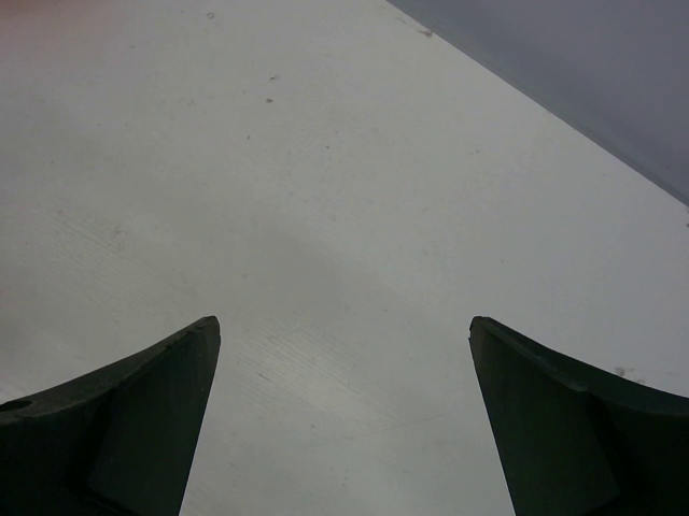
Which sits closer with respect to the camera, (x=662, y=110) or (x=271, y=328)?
(x=271, y=328)

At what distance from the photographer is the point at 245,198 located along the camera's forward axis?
362mm

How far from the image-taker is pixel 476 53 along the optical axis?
0.496m

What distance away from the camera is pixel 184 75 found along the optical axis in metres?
0.385

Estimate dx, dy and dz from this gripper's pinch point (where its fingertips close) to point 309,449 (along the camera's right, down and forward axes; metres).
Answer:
(-0.031, 0.119, 0.162)

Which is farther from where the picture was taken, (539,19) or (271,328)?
(539,19)

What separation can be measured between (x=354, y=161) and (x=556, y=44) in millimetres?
277

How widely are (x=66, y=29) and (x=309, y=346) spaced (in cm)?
35.0

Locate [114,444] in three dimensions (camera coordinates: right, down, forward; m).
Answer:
(-0.046, 0.035, 0.080)

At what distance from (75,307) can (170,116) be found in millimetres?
179

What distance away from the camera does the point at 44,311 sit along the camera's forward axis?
0.295 m

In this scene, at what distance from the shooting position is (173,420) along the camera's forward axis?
10.8 centimetres

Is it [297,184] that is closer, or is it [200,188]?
[200,188]

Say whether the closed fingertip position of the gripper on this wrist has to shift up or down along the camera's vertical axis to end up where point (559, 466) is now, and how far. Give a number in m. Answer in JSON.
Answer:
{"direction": "down", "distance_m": 0.025}

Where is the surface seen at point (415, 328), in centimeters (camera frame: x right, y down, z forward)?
(5.3, 5.5, 36.5)

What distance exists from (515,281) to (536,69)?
26.9 centimetres

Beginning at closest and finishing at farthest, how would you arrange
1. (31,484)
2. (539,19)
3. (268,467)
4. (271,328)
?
(31,484), (268,467), (271,328), (539,19)

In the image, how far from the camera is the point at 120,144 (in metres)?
0.348

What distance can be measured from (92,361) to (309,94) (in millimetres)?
300

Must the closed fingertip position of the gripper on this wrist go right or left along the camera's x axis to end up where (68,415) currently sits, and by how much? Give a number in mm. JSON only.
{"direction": "left", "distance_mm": 45}

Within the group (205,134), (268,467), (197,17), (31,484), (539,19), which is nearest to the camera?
(31,484)

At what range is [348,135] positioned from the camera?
1.348ft

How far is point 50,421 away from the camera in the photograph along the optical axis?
0.209 feet

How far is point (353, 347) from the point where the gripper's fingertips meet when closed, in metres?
0.203

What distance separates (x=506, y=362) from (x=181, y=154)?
1.086 ft

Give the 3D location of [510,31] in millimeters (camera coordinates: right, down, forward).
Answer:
(180, -266, 477)

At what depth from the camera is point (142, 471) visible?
0.092m
